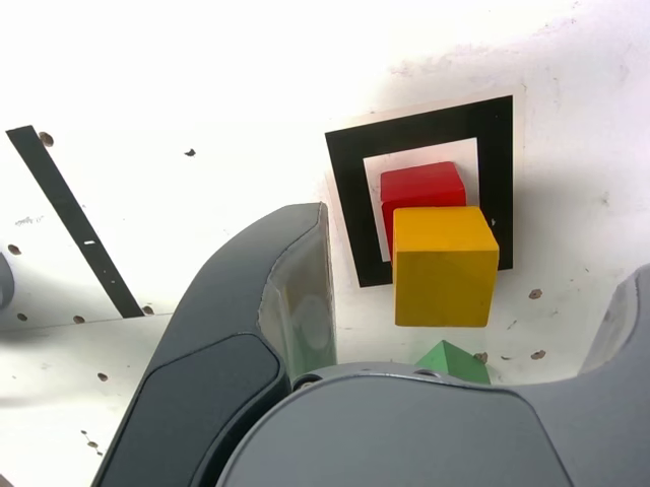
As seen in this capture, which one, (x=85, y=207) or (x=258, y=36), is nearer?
(x=258, y=36)

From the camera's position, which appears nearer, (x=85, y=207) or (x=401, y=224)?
(x=401, y=224)

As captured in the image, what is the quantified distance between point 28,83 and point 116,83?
0.173ft

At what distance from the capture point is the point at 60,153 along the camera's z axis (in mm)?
242

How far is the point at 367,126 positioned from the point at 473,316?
0.367ft

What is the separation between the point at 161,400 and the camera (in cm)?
6.5

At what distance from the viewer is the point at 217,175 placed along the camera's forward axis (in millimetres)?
238

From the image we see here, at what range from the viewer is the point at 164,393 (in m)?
0.066

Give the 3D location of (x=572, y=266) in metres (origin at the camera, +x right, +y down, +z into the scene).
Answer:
(0.154, 0.014, 0.242)

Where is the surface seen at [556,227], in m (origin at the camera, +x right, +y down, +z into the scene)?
(0.138, -0.010, 0.231)

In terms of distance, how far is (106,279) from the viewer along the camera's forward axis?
0.955 feet

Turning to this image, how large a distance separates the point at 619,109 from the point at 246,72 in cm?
18.9

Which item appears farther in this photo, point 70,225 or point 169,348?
point 70,225

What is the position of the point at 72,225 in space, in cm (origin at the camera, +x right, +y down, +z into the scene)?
(-17.1, -1.3, 26.9)

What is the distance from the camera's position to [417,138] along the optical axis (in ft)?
0.702

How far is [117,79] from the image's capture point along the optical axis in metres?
0.216

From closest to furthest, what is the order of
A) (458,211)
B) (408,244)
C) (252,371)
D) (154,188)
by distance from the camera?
(252,371), (408,244), (458,211), (154,188)

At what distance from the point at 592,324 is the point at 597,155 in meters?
0.120

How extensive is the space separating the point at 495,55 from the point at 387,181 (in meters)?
0.079

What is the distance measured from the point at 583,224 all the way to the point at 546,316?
0.227 feet

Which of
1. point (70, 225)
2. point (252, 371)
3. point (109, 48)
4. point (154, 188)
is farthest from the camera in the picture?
point (70, 225)

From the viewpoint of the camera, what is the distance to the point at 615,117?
0.647 feet

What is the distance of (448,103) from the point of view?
8.00 inches
